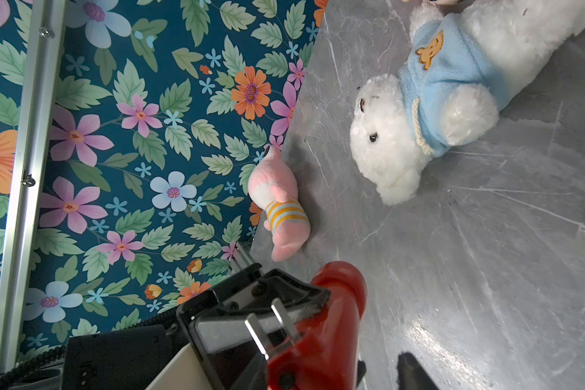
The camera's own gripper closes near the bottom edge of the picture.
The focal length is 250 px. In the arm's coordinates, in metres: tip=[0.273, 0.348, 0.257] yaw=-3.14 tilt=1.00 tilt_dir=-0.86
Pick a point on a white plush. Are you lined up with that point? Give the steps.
White plush: at (519, 30)
Spot straight below the gripper: (336, 365)
Error right in the picture: about 0.062 m
Error up in the picture: about 0.211 m
Picture right, in the arm's axes = (cos(yaw), sin(yaw)) = (cos(-3.14), sin(-3.14)) = (-1.000, -0.002)
Picture up, in the arm's axes = (-sin(yaw), cos(yaw)) = (0.002, -1.000)
Move = error right * picture right + error up * picture up = 0.062 * (-1.000, -0.002) + 0.211 * (0.002, -1.000) = (-0.062, -0.211) m
Goal = tip + move = (0.273, 0.348) + (-0.062, -0.211) = (0.211, 0.137) m
Length of the move = sqrt((-0.062)^2 + (-0.211)^2) = 0.220 m
Lined up (within 0.02 m)? 0.220 >= 0.02, so no
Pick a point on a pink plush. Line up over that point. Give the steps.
Pink plush: at (271, 185)
Spot straight below the gripper: (336, 365)
Error right in the picture: about -0.299 m
Error up in the picture: about 0.188 m
Picture right, in the arm's axes = (cos(yaw), sin(yaw)) = (cos(-3.14), sin(-3.14)) = (-1.000, -0.002)
Picture up, in the arm's axes = (-sin(yaw), cos(yaw)) = (0.002, -1.000)
Move = error right * picture right + error up * picture up = -0.299 * (-1.000, -0.002) + 0.188 * (0.002, -1.000) = (0.299, -0.187) m
Goal = tip + move = (0.273, 0.348) + (0.299, -0.187) = (0.572, 0.161) m
Length of the move = sqrt(0.299^2 + (-0.187)^2) = 0.353 m
Already lined up (within 0.02 m)? 0.353 >= 0.02, so no
